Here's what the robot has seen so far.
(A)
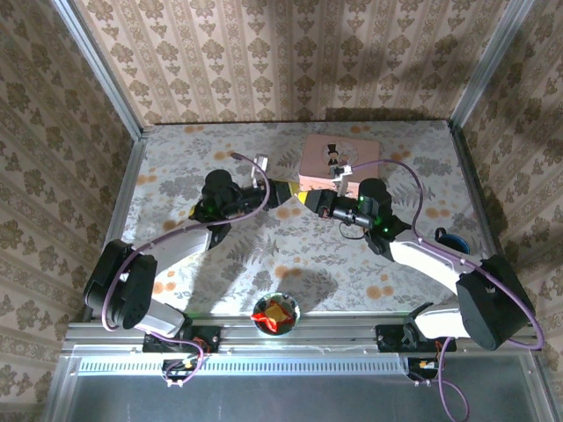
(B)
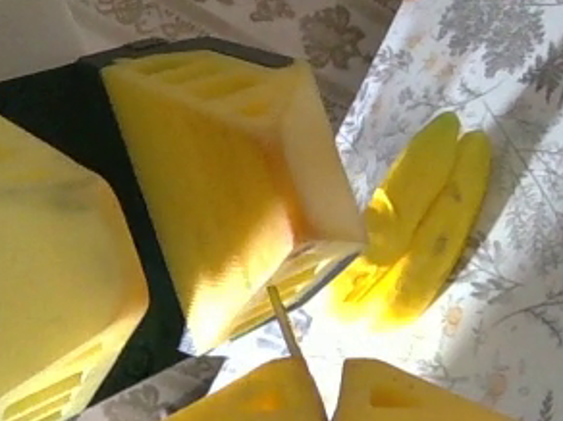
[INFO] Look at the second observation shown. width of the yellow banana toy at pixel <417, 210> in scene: 6.3 cm
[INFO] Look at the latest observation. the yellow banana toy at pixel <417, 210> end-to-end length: 13.4 cm
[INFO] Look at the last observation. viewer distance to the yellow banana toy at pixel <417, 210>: 44.4 cm
